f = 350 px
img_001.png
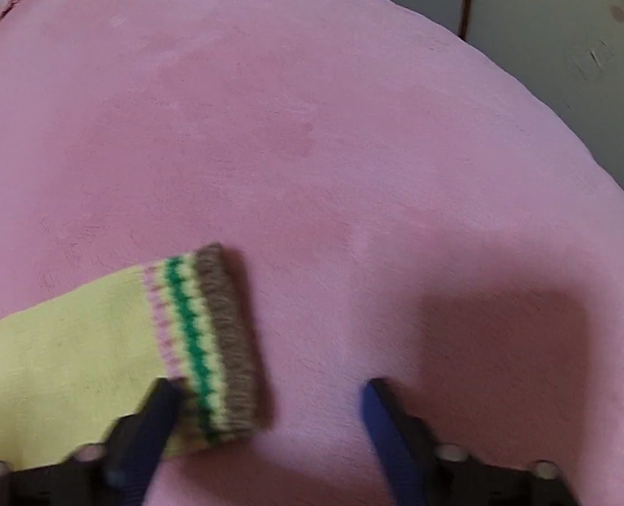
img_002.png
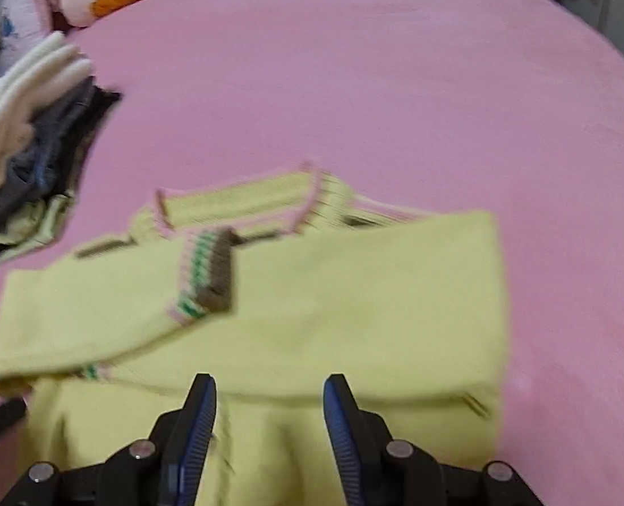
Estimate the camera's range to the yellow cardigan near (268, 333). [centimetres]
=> Roughly 19.3 centimeters.
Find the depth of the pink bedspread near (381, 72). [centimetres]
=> Roughly 32.2 centimeters.
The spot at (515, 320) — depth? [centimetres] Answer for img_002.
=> Roughly 17.5 centimeters.
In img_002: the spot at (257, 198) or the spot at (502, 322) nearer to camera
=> The spot at (502, 322).
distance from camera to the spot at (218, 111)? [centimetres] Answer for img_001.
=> Roughly 14.4 centimeters.
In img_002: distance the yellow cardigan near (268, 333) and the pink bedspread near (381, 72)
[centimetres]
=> Roughly 28.6 centimeters.
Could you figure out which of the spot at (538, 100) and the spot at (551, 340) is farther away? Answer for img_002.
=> The spot at (538, 100).
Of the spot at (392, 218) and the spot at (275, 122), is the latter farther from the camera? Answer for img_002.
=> Yes.
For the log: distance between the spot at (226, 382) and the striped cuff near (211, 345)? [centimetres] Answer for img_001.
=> Roughly 1.2 centimeters.
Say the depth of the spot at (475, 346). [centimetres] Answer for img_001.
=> Roughly 9.5 centimeters.
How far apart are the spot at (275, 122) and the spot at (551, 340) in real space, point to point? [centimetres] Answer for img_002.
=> Roughly 27.7 centimeters.
